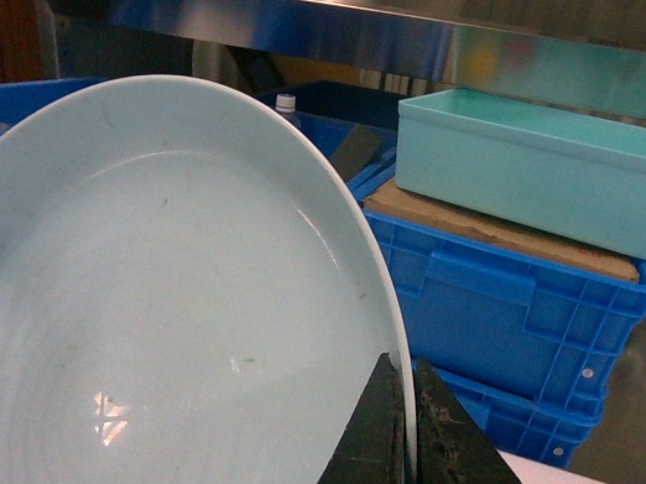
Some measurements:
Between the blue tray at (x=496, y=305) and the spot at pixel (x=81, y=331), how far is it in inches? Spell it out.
seventeen inches
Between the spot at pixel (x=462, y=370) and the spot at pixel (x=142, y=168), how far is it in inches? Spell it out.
eighteen inches
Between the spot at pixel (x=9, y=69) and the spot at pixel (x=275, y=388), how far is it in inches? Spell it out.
forty-seven inches
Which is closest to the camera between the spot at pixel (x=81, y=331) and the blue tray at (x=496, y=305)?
the spot at pixel (x=81, y=331)
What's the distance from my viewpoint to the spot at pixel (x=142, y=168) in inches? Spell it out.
six inches
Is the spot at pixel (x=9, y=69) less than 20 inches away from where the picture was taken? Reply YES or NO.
NO
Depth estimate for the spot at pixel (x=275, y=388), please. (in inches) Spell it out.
five inches
